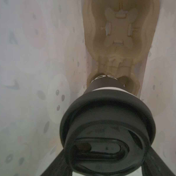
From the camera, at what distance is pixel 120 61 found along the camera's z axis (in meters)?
0.163

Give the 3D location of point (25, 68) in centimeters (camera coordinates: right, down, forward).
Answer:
(-4.9, -1.5, 9.0)

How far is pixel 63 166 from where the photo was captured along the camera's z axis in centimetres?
7.3

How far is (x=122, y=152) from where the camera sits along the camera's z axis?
65 millimetres

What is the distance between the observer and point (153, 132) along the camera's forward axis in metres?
0.066

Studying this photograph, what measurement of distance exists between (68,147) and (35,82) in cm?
6.2

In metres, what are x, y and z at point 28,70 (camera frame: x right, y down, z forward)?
(-0.049, -0.013, 0.092)

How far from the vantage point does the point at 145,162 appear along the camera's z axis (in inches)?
2.59

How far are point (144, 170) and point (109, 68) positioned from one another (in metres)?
0.138

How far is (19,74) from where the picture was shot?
86mm

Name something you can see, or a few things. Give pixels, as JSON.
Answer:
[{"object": "beige moulded cup tray", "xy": [120, 38]}, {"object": "takeout coffee", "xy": [107, 122]}]

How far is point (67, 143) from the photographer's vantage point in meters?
0.065

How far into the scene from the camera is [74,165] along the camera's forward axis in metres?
0.071
